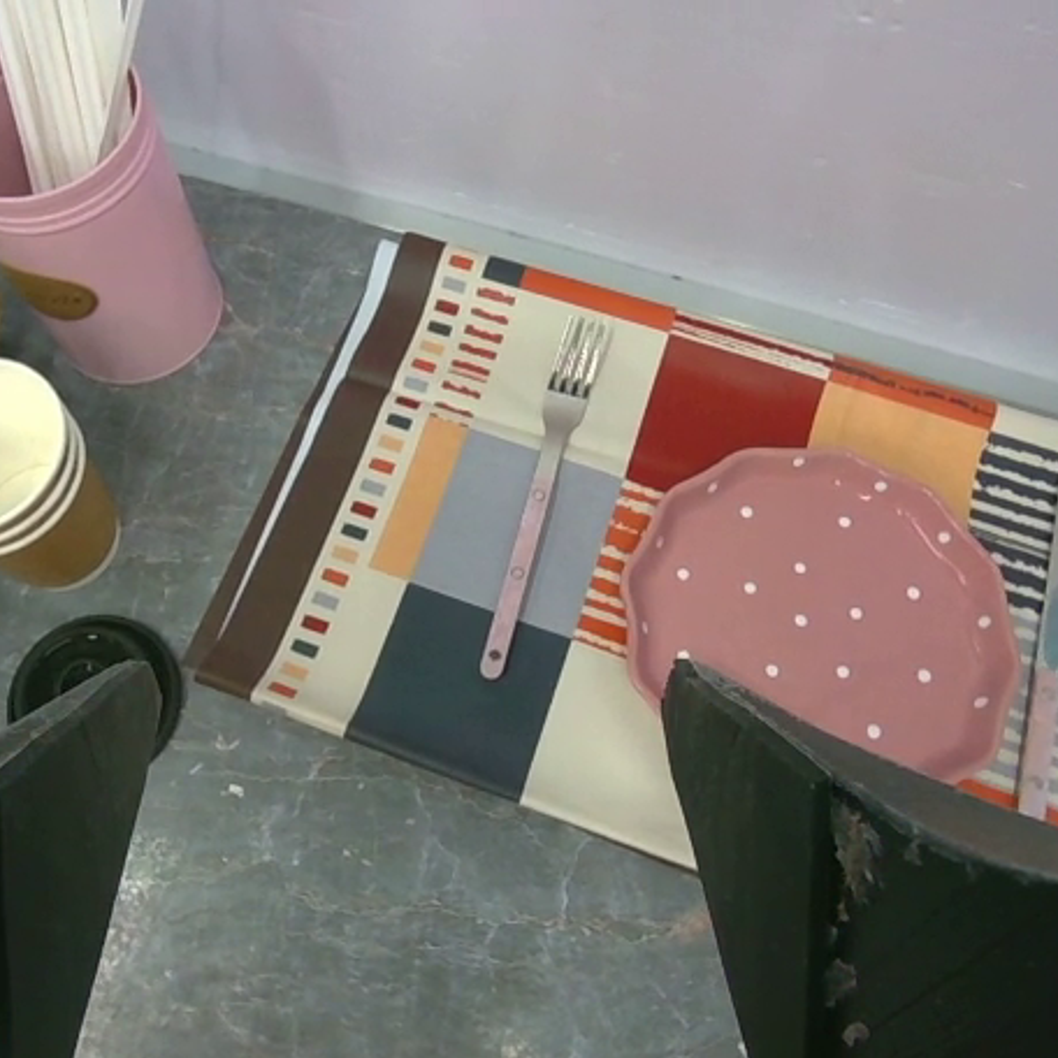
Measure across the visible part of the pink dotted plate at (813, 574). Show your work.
Real size ≈ 19.1 cm
Opposite edges: (639, 549), (1016, 648)
Size in pixels = √((1016 − 639)² + (648 − 549)²) = 390 px
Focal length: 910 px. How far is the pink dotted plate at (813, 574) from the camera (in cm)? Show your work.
Depth = focal length × real size ÷ size in pixels = 910 × 19.1 ÷ 390 = 44.6 cm
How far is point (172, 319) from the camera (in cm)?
50.8
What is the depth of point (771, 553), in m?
0.480
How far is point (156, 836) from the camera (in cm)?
45.0
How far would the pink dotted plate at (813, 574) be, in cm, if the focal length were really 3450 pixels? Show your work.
Depth = focal length × real size ÷ size in pixels = 3450 × 19.1 ÷ 390 = 169.0 cm
